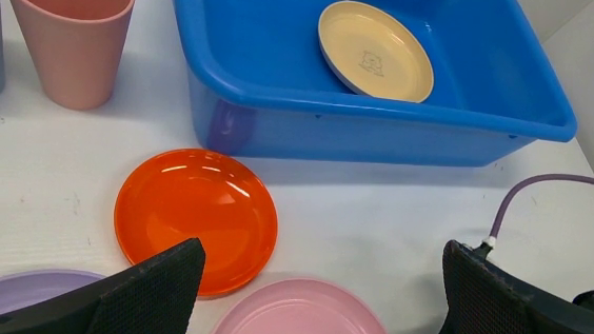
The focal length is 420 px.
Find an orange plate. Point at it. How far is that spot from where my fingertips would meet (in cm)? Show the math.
Where the fingertips would meet: at (320, 246), depth ≈ 14.9 cm
Orange plate: at (187, 193), depth ≈ 40.7 cm
Forward = object depth − fingertip depth = 40.7 − 14.9 = 25.8 cm
Right of the fingertips ≈ -14.1 cm
Down from the fingertips ≈ -2.3 cm
Total distance = √(forward² + right² + down²) = √(25.8² + (-14.1)² + (-2.3)²) = 29.5 cm
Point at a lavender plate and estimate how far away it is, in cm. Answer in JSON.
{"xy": [28, 288], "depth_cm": 31.6}
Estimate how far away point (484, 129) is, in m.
0.459
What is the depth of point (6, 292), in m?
0.308
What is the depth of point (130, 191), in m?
0.374
